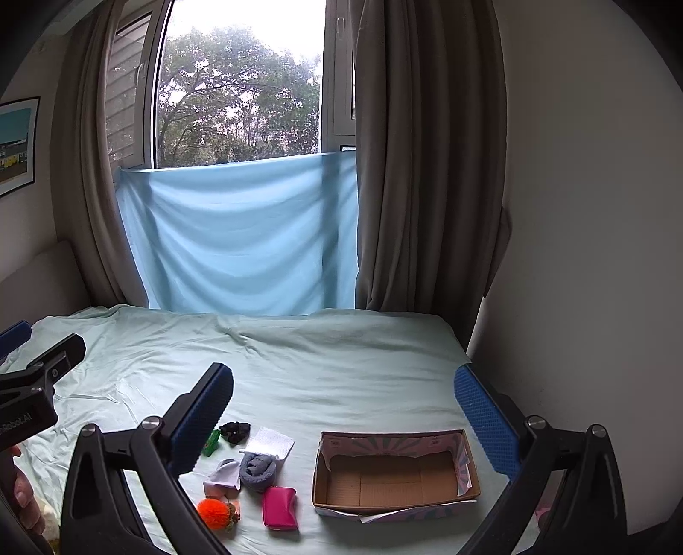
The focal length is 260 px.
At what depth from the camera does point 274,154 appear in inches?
37.48

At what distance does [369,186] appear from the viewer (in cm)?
78.4

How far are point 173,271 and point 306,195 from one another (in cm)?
76.3

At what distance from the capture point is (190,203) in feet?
3.203

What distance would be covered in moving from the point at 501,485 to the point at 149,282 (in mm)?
1660

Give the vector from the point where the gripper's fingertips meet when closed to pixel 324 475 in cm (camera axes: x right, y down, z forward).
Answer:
(-3.5, 32.6, 29.4)

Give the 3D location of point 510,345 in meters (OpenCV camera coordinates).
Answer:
(0.576, 0.181, 0.740)

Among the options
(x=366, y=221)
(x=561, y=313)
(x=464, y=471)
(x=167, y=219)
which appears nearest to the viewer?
(x=464, y=471)

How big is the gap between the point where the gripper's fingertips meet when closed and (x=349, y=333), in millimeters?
730

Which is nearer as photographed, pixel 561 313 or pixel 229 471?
pixel 229 471

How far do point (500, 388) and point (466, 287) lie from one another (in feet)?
1.375

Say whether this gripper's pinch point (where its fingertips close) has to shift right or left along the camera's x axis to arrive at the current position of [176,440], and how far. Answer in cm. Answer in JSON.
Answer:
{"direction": "left", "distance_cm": 5.3}

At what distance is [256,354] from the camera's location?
0.800 metres

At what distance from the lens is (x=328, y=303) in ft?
4.018

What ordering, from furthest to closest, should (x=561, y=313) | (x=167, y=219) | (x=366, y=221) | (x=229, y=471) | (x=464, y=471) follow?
(x=167, y=219), (x=366, y=221), (x=561, y=313), (x=229, y=471), (x=464, y=471)

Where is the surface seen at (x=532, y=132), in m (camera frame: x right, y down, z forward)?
(0.593, -0.492, 0.528)

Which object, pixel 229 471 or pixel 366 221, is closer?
pixel 229 471

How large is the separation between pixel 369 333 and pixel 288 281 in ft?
1.610

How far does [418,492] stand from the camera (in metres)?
0.408

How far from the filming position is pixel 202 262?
110.2cm

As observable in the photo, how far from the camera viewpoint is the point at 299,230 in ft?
3.479

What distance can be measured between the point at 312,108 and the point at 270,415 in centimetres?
110.6

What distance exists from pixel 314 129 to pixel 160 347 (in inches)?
41.00

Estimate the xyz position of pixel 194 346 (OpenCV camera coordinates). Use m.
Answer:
(-0.521, 0.195, 0.810)

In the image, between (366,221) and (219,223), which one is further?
(219,223)

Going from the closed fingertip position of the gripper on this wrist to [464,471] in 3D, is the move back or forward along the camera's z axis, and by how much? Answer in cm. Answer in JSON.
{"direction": "forward", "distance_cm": 25.6}

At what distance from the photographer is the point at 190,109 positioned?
0.817 metres
